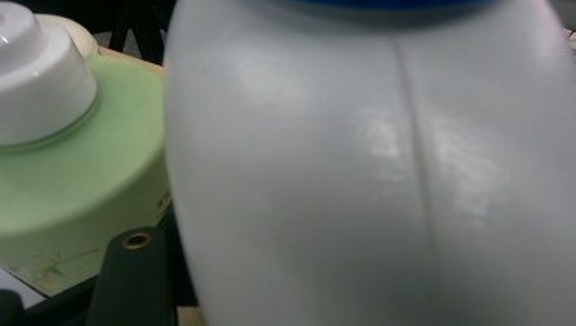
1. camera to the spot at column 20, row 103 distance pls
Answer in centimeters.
8.6
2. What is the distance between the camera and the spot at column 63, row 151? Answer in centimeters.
9.6
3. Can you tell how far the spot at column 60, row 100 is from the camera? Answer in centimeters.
9.3
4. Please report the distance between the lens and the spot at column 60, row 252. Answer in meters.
0.097
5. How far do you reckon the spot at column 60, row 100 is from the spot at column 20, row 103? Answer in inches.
0.4
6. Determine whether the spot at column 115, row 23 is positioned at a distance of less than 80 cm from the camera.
nope
